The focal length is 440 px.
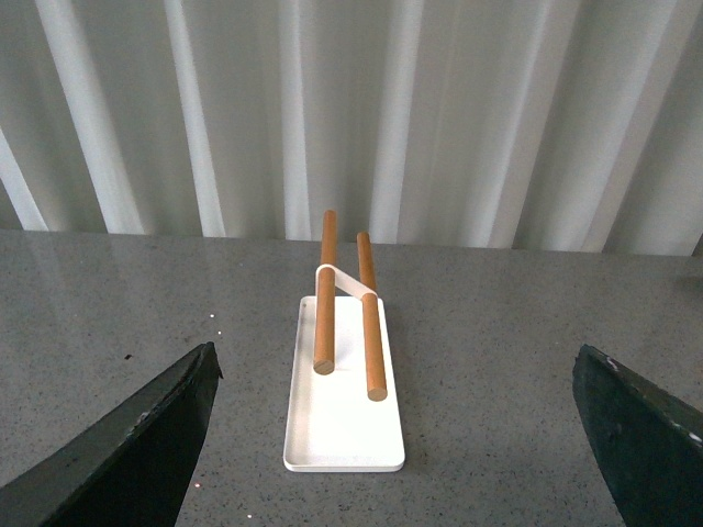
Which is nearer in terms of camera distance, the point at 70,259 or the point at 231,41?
the point at 231,41

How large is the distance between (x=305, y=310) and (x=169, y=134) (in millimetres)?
356

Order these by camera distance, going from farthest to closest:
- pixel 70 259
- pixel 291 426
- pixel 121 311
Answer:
pixel 70 259
pixel 121 311
pixel 291 426

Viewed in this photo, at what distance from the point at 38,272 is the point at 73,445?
694mm

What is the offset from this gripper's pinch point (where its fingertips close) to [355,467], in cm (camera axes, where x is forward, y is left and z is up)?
(27.6, 0.6, -14.9)

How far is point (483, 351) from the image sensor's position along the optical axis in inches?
20.56

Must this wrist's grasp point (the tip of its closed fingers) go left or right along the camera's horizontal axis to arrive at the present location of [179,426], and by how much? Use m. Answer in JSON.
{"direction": "left", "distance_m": 0.041}

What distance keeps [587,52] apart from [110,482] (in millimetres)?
717

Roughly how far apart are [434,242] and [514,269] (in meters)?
0.142

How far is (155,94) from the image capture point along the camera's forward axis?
63.5cm

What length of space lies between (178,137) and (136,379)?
38.2 centimetres

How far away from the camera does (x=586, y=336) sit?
1.827 ft

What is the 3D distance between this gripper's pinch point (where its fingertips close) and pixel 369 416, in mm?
349

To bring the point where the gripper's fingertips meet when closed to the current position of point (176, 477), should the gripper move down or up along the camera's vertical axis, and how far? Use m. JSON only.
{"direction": "down", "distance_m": 0.018}

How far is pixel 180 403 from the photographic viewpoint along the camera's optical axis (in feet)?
0.266

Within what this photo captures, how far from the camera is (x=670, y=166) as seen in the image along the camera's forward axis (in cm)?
68.1

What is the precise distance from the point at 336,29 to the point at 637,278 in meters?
0.587

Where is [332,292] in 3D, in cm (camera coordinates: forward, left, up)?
(37.5, 1.6, -1.9)

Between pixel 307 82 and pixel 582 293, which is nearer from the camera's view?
pixel 307 82

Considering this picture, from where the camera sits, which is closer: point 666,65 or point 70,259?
point 666,65

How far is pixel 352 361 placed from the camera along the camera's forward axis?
1.612ft

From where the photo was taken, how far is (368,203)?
2.376ft

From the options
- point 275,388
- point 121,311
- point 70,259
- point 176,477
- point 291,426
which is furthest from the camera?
point 70,259

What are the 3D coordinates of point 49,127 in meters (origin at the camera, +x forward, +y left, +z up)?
(0.662, 0.459, 0.217)

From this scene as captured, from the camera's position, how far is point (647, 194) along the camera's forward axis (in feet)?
2.353

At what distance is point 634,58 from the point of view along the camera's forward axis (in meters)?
0.570

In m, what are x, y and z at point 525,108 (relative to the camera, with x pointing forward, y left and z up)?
(0.604, -0.241, 0.225)
